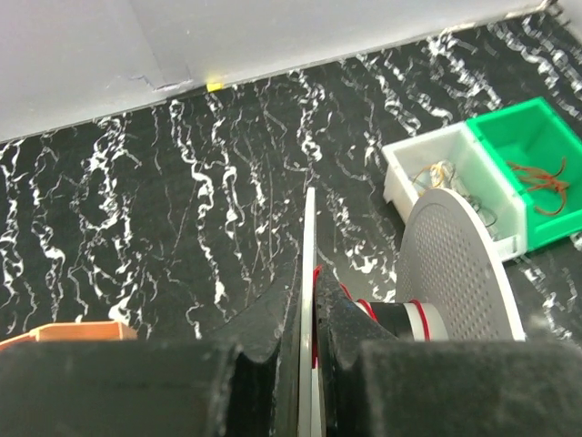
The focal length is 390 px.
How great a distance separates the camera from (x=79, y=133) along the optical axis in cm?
65.7

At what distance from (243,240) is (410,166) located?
0.248 metres

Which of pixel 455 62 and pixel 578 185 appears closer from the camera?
pixel 578 185

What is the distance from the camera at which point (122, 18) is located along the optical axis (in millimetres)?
576

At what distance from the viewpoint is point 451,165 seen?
53.7 cm

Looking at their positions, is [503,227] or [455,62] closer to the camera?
[503,227]

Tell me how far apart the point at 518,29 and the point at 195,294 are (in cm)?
73.3

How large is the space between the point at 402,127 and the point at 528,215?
241mm

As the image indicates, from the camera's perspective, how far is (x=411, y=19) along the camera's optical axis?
696 mm

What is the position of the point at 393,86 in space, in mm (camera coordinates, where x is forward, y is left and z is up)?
(656, -174, 223)

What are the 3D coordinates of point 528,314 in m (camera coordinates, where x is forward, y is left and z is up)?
(0.455, -0.288, -0.116)

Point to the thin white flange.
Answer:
(308, 238)

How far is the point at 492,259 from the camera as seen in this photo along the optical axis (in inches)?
5.07

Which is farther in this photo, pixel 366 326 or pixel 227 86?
pixel 227 86

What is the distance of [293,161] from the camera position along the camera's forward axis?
0.594 meters

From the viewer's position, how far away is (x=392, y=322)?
0.174m

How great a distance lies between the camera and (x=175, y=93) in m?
0.684

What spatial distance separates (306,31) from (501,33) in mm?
366
